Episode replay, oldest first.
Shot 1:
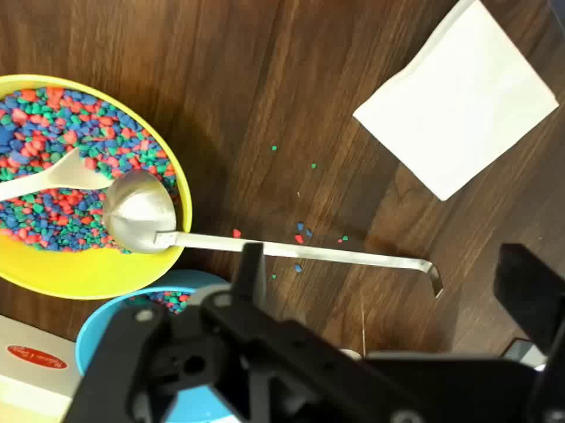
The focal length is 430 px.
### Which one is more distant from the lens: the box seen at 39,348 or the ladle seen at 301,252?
the box

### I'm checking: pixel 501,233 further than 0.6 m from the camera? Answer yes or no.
no

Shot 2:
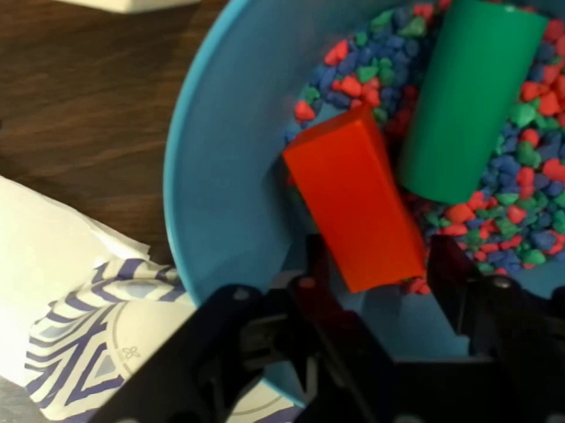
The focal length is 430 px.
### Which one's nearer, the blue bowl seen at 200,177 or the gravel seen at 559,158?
the blue bowl

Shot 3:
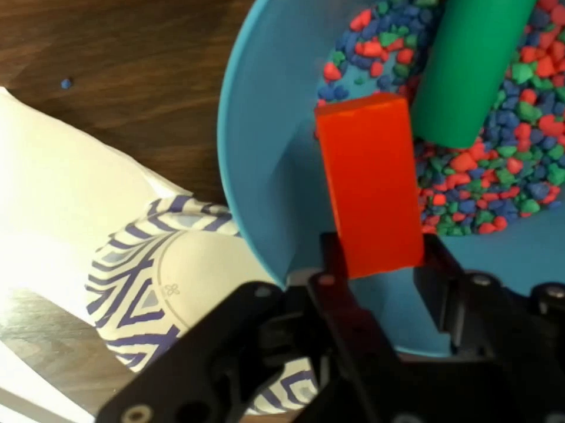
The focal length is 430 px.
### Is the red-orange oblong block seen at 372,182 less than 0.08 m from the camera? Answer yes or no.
no

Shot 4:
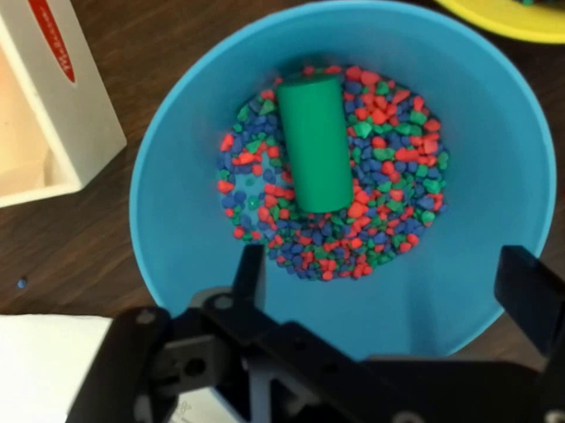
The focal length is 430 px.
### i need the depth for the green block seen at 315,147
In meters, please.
approx. 0.196 m

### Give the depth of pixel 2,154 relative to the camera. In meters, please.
approx. 0.225 m

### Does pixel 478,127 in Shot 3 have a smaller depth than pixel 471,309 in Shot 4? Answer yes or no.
yes

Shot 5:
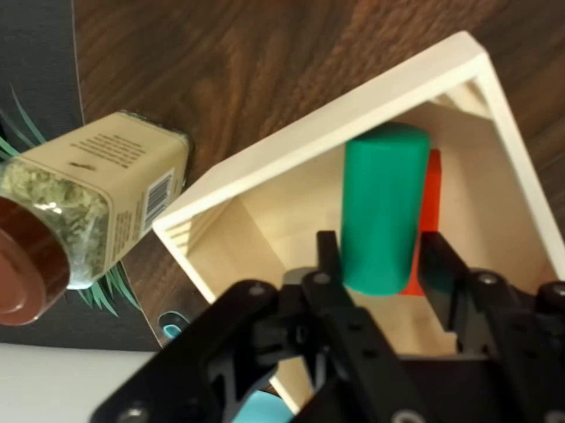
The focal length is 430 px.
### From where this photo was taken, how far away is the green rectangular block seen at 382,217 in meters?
approx. 0.147 m

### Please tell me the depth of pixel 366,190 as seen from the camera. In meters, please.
approx. 0.145 m

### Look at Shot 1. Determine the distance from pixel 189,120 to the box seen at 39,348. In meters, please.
approx. 0.280 m

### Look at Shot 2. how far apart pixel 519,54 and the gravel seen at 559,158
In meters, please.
approx. 0.055 m

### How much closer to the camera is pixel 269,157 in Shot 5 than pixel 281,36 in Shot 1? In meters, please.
0.154 m

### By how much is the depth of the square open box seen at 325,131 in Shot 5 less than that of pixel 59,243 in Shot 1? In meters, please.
0.227 m

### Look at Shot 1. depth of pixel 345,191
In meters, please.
approx. 0.387 m

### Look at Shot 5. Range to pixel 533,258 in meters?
approx. 0.198 m

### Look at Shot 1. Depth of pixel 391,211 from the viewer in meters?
approx. 0.399 m

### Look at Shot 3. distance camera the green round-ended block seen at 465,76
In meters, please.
approx. 0.158 m

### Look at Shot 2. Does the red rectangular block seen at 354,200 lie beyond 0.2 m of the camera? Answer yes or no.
no

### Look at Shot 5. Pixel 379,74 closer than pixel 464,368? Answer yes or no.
no

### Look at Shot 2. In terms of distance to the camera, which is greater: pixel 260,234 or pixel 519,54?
pixel 260,234

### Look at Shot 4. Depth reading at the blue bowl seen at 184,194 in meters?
approx. 0.203 m

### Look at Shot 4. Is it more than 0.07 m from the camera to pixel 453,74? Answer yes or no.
yes

